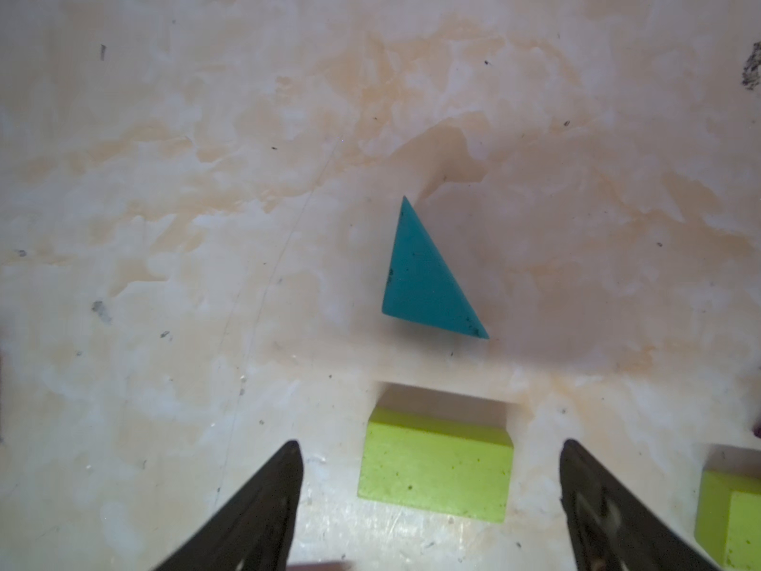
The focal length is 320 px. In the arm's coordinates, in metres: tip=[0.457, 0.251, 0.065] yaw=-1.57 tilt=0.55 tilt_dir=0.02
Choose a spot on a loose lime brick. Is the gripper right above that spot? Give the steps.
Loose lime brick: at (436, 464)
Spot straight below the gripper: (428, 419)
Error right in the picture ≈ 0.003 m
Error up in the picture ≈ -0.015 m
Picture right, in the arm's axes = (cos(yaw), sin(yaw)) = (cos(-1.57), sin(-1.57)) = (0.001, -1.000)
Picture up, in the arm's axes = (-sin(yaw), cos(yaw)) = (1.000, 0.001)
Move = error right · picture right + error up · picture up = 0.003 · (0.001, -1.000) + (-0.015) · (1.000, 0.001) = (-0.015, -0.003) m
New position = tip + move = (0.457, 0.251) + (-0.015, -0.003) = (0.442, 0.248) m
Distance to move = √((-0.015)² + (-0.003)²) = 0.015 m
Lined up (within 0.02 m)? 0.015 < 0.02, so yes
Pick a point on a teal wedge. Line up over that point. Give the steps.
Teal wedge: at (424, 276)
Spot straight below the gripper: (428, 419)
Error right in the picture ≈ -0.002 m
Error up in the picture ≈ 0.054 m
Picture right, in the arm's axes = (cos(yaw), sin(yaw)) = (cos(-1.57), sin(-1.57)) = (0.001, -1.000)
Picture up, in the arm's axes = (-sin(yaw), cos(yaw)) = (1.000, 0.001)
Move = error right · picture right + error up · picture up = -0.002 · (0.001, -1.000) + 0.054 · (1.000, 0.001) = (0.054, 0.002) m
New position = tip + move = (0.457, 0.251) + (0.054, 0.002) = (0.511, 0.253) m
Distance to move = √(0.054² + 0.002²) = 0.054 m
Lined up already (within 0.02 m)? 0.054 ≥ 0.02, so no
